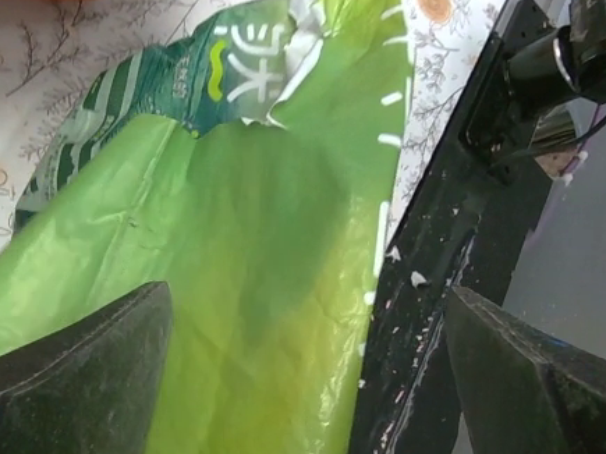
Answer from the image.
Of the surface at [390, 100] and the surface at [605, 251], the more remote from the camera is the surface at [605, 251].
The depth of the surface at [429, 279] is 41.9 cm.
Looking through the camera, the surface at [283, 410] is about 12.3 cm away.
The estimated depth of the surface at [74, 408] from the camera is 9.0 cm.
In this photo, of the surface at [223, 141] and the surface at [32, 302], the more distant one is the surface at [223, 141].
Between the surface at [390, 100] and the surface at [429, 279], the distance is 27.8 cm.
